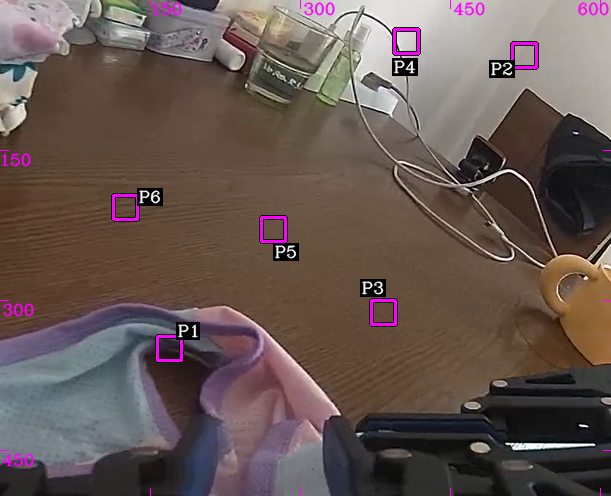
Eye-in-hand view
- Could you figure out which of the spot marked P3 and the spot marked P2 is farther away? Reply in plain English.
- The spot marked P2 is further.
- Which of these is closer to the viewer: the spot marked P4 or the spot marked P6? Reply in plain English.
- The closer one is the spot marked P6.
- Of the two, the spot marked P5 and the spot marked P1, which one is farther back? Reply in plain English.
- The spot marked P5 is farther.
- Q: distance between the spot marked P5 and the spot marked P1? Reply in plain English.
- Roughly 6.5 inches.
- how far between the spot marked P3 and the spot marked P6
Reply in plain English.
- Looks like 7.3 inches.
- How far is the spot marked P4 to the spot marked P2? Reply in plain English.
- It comes to 22.6 inches.
